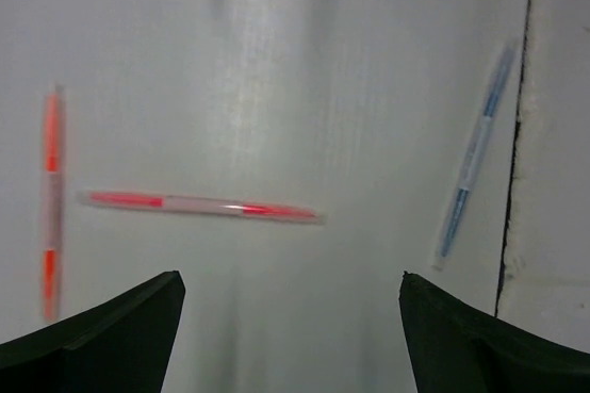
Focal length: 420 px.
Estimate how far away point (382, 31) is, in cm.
25.8
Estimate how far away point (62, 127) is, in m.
0.252
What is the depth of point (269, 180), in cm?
26.2
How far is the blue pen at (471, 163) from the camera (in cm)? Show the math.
Physical size ≈ 15.2 cm
Edges: (437, 266), (512, 40)
Size in the image = √((512 - 437)² + (266 - 40)²) = 238 px
Depth = focal length · physical size / size in the image = 420 · 15.2 / 238 = 26.8 cm
